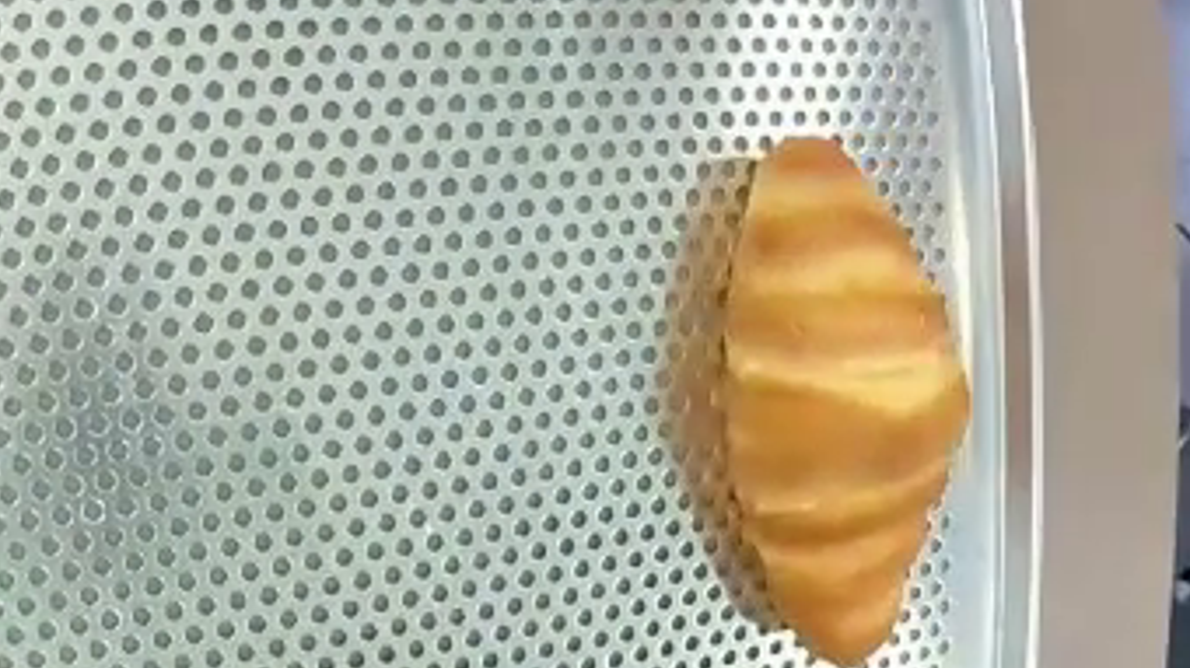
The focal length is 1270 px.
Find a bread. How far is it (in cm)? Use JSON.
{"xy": [845, 382], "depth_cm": 30.7}
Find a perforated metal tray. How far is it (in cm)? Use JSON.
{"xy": [145, 246], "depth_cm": 29.4}
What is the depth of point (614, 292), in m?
0.334
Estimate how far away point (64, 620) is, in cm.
30.0
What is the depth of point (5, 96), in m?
0.278
